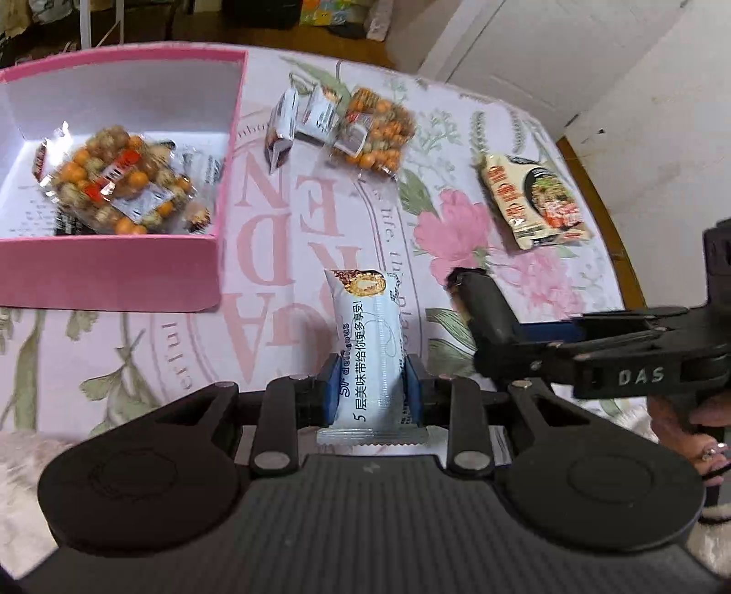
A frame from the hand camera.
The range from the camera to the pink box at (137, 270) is 0.164m.
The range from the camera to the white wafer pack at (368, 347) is 0.140m.
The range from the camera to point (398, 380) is 0.134m.
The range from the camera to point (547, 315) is 0.370m.
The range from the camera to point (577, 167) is 1.549m.
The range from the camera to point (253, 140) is 0.330m.
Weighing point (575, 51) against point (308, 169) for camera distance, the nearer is point (308, 169).
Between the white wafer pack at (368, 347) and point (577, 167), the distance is 1.936m.
